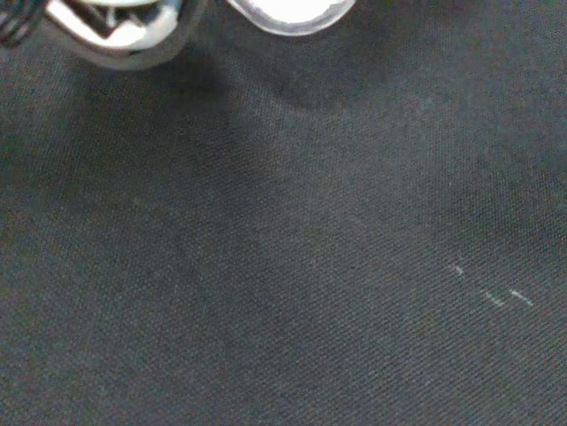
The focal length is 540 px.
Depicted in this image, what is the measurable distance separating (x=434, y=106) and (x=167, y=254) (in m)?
0.072

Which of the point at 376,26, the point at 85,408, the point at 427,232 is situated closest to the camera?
the point at 85,408

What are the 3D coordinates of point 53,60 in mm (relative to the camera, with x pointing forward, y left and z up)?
(119, 51, 33)

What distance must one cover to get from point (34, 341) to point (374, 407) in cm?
6.2

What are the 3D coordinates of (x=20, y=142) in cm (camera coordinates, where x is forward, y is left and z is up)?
(11.1, 5.4, 1.4)

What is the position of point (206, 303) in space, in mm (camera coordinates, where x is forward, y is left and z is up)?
(104, 15, -17)

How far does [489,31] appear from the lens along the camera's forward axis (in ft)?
0.470

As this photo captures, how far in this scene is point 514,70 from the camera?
139 mm

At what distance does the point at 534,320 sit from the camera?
4.46 inches

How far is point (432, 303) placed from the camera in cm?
11.1

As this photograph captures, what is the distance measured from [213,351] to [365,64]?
0.077 meters

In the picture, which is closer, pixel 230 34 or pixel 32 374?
pixel 32 374

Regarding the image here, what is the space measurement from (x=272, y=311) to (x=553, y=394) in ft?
0.190

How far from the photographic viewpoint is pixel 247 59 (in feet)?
0.419

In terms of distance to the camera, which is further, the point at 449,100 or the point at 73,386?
the point at 449,100

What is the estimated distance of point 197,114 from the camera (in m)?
0.120

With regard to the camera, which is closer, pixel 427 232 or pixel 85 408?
pixel 85 408

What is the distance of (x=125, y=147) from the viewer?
0.114 metres

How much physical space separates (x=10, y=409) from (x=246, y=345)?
41 millimetres

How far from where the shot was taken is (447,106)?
13.2 centimetres

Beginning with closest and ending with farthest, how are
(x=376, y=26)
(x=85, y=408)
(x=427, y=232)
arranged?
(x=85, y=408)
(x=427, y=232)
(x=376, y=26)

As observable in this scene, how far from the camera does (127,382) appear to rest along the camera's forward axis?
3.80 inches

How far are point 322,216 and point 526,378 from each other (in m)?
0.052
